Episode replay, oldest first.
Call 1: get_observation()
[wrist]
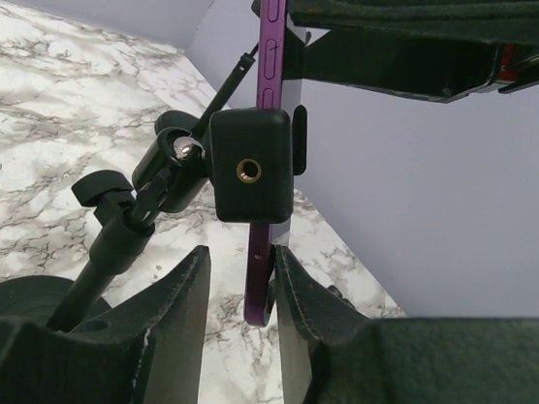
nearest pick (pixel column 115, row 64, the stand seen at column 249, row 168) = The stand seen at column 249, row 168.
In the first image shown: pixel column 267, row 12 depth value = 0.121 m.
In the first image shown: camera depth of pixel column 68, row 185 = 0.361 m.
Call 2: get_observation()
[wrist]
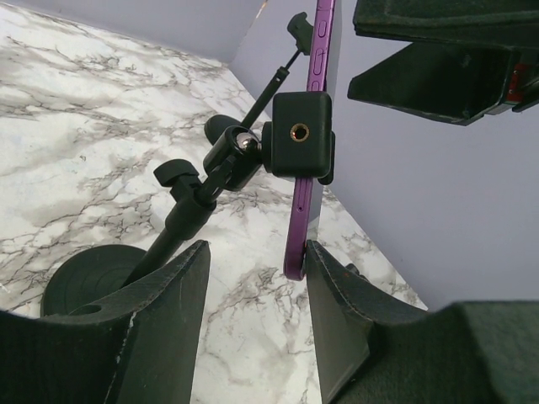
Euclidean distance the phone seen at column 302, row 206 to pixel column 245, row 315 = 0.246 m.
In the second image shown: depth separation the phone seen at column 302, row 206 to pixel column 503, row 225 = 0.415 m.
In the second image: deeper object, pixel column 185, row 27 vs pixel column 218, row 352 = Pixel column 185, row 27.
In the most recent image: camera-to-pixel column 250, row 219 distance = 0.469 m.
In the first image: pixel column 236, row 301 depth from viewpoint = 0.399 m.
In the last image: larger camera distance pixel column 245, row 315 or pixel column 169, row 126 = Pixel column 169, row 126.
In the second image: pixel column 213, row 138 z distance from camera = 0.532 m.
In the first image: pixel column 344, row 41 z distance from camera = 0.182 m.
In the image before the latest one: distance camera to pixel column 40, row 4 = 0.547 m.
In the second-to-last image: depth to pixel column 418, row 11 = 0.102 m.
